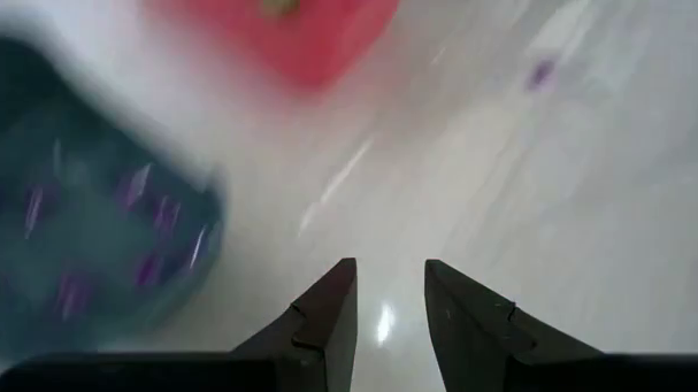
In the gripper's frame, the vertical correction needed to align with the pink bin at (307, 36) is 8.2cm up.
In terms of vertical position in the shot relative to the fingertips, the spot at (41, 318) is further down.
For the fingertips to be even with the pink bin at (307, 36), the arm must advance 19.4cm.
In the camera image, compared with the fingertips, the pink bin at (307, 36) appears higher.
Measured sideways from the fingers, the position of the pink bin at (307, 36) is 4.7cm to the left.
